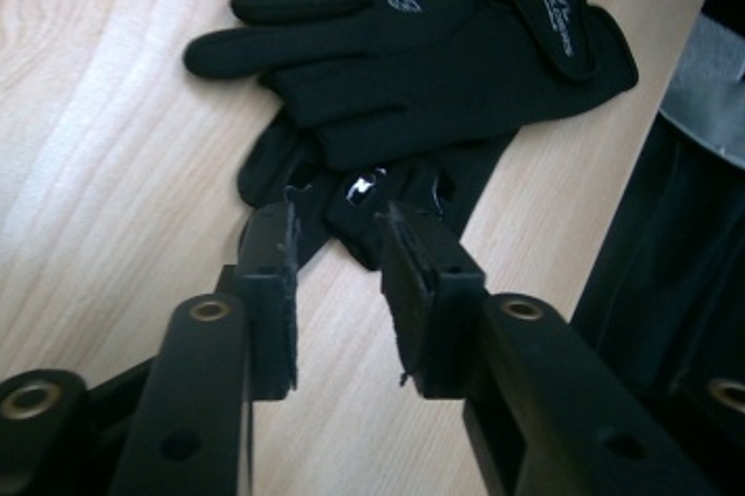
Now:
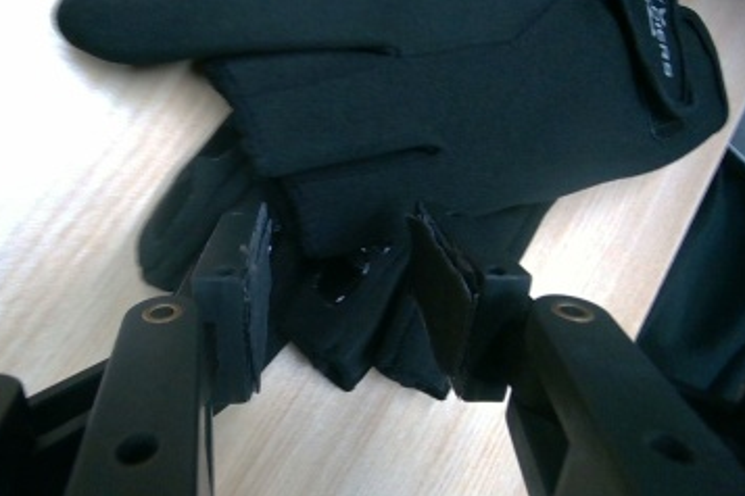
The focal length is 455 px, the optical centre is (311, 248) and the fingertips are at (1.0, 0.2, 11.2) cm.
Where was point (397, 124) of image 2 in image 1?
[377, 93]
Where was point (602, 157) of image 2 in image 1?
[522, 108]
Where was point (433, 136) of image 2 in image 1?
[401, 99]
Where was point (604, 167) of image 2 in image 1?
[525, 115]
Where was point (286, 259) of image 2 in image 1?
[323, 181]
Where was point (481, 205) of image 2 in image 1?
[438, 139]
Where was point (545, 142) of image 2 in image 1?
[479, 100]
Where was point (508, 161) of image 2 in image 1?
[453, 112]
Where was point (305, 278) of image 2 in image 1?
[337, 187]
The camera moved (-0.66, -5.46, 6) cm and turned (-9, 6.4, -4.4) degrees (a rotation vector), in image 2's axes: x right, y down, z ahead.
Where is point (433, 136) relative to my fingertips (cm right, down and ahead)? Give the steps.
Same point in image 1: (401, 99)
Lens distortion: small
Without the rotation = (401, 99) rotated by (9, -6.4, 4.4) degrees = (368, 24)
Shift in y = 24 − 136 = -112 px
Pixels from centre = 24 − 248 = -224 px
Depth = (focal length × move down − pixels from centre × move ahead) / shift = (455 × (-5.46) − (-224) × 6) / (-112) = (-2484.3 − (-1344)) / (-112) = -1140.3 / (-112) = 10.2 cm
Right of the camera = (x − centre x) × depth / focal length = (433 − 311) × 10.2 / 455 = 2.7 cm
Down from the camera = (y − centre y) × depth / focal length = (136 − 248) × 10.2 / 455 = -2.5 cm
Offset = (right, down, depth) − fingertips = (2.7, -2.5, 10.2) − (1.0, 0.2, 11.2) = (1.7, -2.7, -1.0) cm
If I closed now, would that point be between the fingertips? no
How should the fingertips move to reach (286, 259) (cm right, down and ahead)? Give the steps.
Same point in image 1: (323, 181)
Lens distortion: small
Without the rotation = (323, 181) rotated by (9, -6.4, 4.4) degrees = (280, 105)
Shift in y = 105 − 259 = -154 px
Pixels from centre = 105 − 248 = -143 px
Depth = (focal length × move down − pixels from centre × move ahead) / shift = (455 × (-5.46) − (-143) × 6) / (-154) = (-2484.3 − (-858)) / (-154) = -1626.3 / (-154) = 10.6 cm
Right of the camera = (x − centre x) × depth / focal length = (286 − 311) × 10.6 / 455 = -0.6 cm
Down from the camera = (y − centre y) × depth / focal length = (259 − 248) × 10.6 / 455 = 0.3 cm
Offset = (right, down, depth) − fingertips = (-0.6, 0.3, 10.6) − (1.0, 0.2, 11.2) = (-1.6, 0.1, -0.6) cm
If I closed now, would that point be between the fingertips? yes
